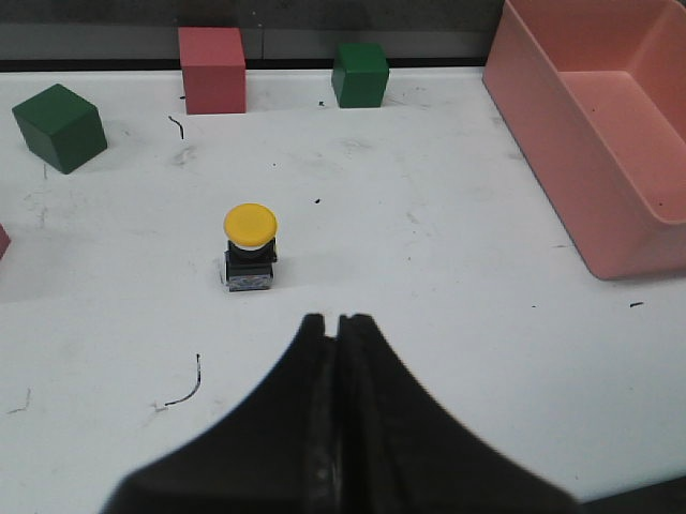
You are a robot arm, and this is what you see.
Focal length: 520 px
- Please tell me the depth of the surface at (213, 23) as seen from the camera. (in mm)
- About 537mm from the camera.
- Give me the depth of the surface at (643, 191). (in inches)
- Maybe 22.2in.
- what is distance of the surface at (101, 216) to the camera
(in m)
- The depth is 0.446m.
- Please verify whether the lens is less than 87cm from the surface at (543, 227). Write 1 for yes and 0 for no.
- 1
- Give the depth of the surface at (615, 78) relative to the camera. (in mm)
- The camera is 690mm from the surface at (615, 78).
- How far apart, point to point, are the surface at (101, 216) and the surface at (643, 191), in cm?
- Somewhere around 53.8cm.
